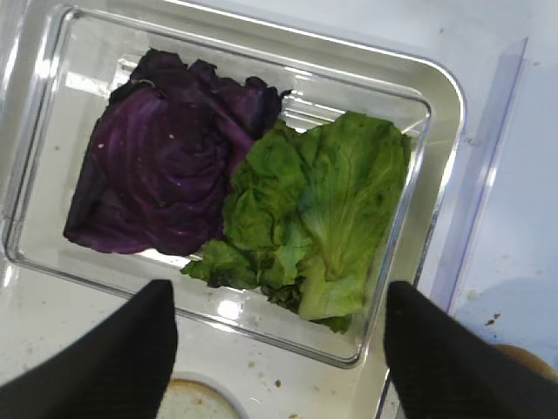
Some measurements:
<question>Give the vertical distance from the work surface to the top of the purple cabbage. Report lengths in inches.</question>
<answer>It reaches 1.7 inches.</answer>
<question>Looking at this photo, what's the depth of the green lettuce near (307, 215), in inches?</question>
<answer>About 9.0 inches.</answer>
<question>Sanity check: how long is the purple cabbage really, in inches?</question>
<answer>around 4.8 inches</answer>
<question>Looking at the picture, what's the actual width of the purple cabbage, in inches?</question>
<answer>3.4 inches or so.</answer>
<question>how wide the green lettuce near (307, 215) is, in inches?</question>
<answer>Somewhere near 3.3 inches.</answer>
